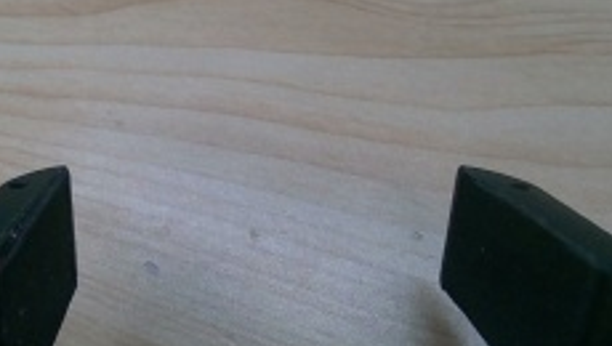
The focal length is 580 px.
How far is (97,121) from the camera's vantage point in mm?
141

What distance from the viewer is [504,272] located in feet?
0.285

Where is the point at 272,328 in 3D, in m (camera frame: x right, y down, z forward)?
(-0.007, 0.031, 0.114)

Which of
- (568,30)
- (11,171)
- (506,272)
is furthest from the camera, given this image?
(568,30)

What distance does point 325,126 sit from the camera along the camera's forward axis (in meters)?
0.140

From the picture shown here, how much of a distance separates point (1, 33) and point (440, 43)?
0.122 meters

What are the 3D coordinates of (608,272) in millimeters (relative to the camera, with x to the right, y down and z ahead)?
(33, 11, 71)

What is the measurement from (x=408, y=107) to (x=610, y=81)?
0.047m

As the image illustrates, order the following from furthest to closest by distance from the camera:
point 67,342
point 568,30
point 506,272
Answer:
point 568,30, point 67,342, point 506,272

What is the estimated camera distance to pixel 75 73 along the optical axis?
150 mm

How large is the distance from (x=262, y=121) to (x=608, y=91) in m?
0.080

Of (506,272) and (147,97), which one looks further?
(147,97)

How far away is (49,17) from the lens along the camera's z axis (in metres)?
0.161

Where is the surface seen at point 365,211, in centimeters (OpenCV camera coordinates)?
(1.2, 0.8, 12.8)

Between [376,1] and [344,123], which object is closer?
[344,123]

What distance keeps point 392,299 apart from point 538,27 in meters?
0.084

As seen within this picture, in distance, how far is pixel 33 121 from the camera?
0.141 metres

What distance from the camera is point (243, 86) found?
0.147 m

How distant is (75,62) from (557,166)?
0.398 feet

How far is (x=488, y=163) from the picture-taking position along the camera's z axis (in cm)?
13.5

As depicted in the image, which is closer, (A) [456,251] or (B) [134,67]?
(A) [456,251]

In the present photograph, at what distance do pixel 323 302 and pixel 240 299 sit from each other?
0.054 feet

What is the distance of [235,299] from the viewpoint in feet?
0.383
